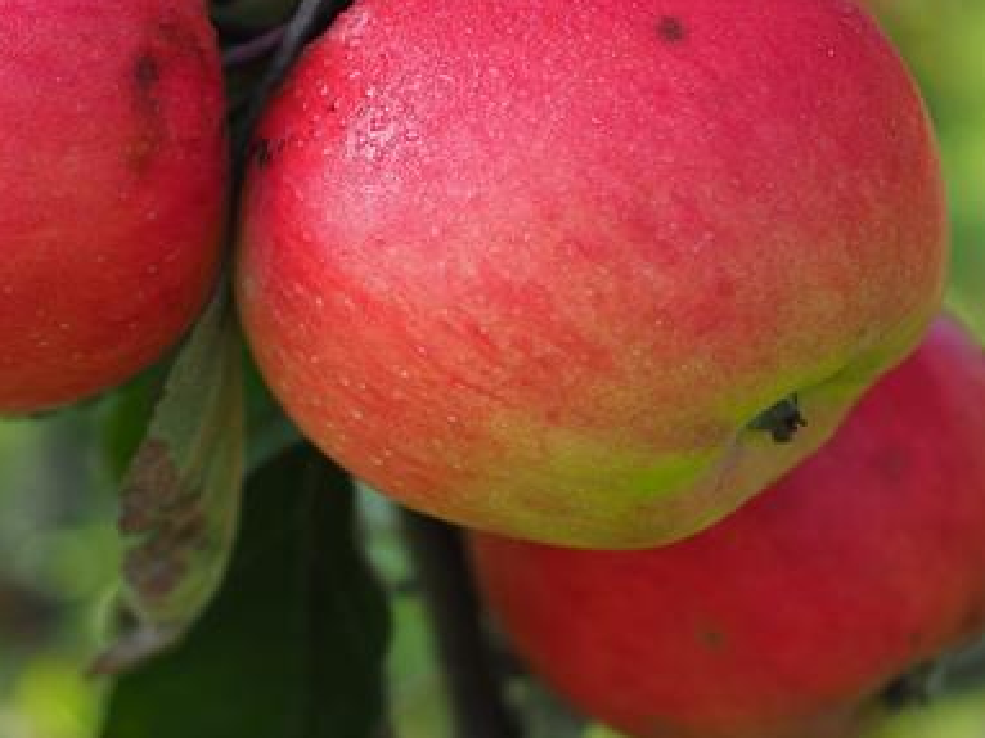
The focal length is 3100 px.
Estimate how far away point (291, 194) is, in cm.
33.2
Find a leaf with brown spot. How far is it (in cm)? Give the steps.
Pixel: (181, 492)
Edges: (140, 662), (227, 291)
Size in the image = √((227 − 140)² + (662 − 291)²) = 381 px
Actual size ≈ 4.4 cm
Depth = focal length × actual size ÷ size in the image = 3100 × 4.4 ÷ 381 = 35.8 cm
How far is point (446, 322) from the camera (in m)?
0.320
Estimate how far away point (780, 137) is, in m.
0.320
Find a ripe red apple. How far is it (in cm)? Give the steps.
Pixel: (587, 227)
Edges: (248, 325), (927, 124)
Size in the image = √((927 − 248)² + (325 − 124)²) = 708 px
Actual size ≈ 7.4 cm
Depth = focal length × actual size ÷ size in the image = 3100 × 7.4 ÷ 708 = 32.4 cm
